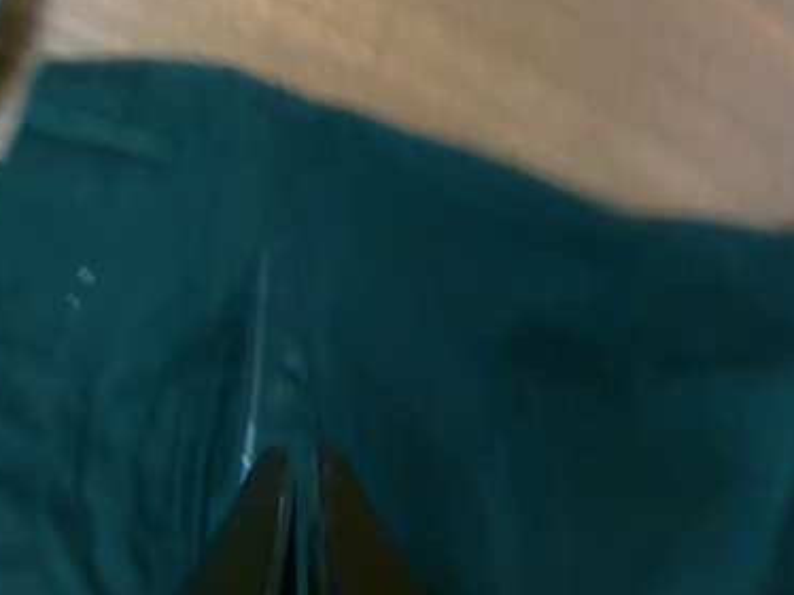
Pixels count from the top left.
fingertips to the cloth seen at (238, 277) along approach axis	17.5 cm
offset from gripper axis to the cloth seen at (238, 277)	Left: 2.8 cm, then down: 6.7 cm
